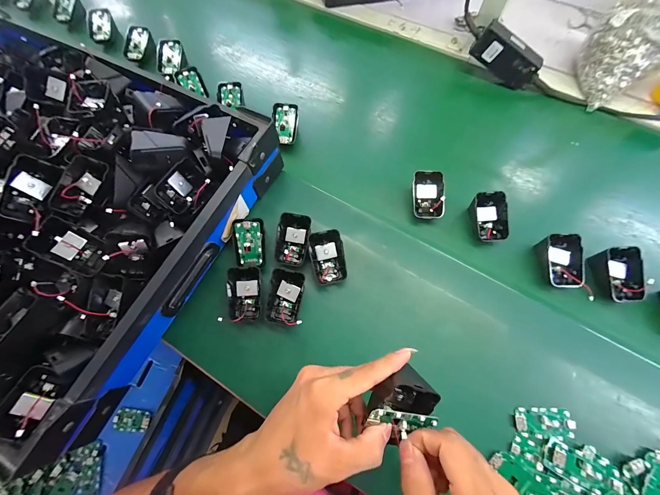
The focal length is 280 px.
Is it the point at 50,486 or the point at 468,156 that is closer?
the point at 50,486

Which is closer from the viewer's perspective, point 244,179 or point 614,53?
point 244,179

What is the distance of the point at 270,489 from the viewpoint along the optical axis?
7.80 inches

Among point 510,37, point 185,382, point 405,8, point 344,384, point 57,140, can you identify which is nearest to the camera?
point 344,384

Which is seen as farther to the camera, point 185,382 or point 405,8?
point 405,8

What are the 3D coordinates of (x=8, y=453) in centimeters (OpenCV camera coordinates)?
(-30.5, 19.5, 26.4)

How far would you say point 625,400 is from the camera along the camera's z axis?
324mm

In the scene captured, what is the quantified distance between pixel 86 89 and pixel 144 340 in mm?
352

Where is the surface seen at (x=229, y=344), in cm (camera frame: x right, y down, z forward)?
(-12.9, 12.4, 35.7)

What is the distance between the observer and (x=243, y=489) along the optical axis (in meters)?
0.20

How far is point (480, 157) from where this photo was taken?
65.7cm

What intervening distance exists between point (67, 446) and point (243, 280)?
0.25 metres

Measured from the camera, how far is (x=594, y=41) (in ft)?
1.54

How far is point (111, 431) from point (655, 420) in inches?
29.48

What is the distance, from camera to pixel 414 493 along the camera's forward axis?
0.648ft

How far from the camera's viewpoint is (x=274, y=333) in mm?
364

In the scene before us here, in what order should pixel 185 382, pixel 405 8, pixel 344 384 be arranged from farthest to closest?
pixel 405 8
pixel 185 382
pixel 344 384

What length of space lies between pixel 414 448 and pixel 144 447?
1.235ft

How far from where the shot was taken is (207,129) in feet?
1.19

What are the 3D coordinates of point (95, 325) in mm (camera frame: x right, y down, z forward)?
(-267, 89, 316)

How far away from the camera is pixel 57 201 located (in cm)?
32.0

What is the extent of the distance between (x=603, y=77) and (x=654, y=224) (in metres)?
0.26

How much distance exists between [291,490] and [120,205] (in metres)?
0.35
